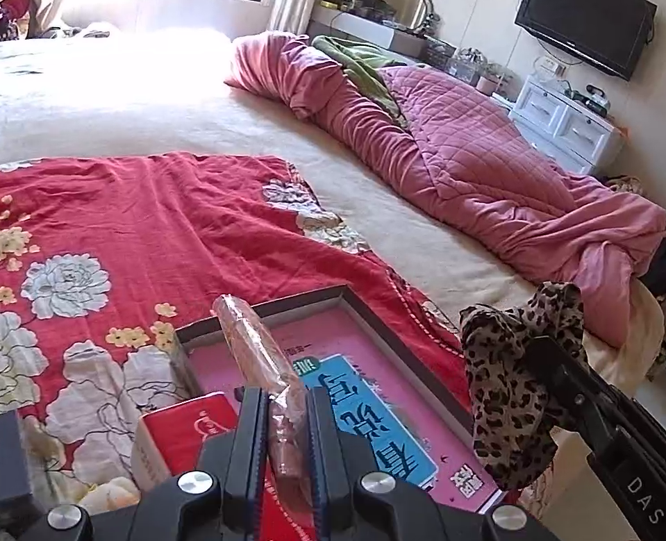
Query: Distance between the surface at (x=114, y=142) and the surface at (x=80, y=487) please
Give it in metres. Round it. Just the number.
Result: 0.63
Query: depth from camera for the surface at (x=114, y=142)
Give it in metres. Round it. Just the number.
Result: 0.69
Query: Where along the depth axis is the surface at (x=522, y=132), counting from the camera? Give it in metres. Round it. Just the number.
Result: 1.98
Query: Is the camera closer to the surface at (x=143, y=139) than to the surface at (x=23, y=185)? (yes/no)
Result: no
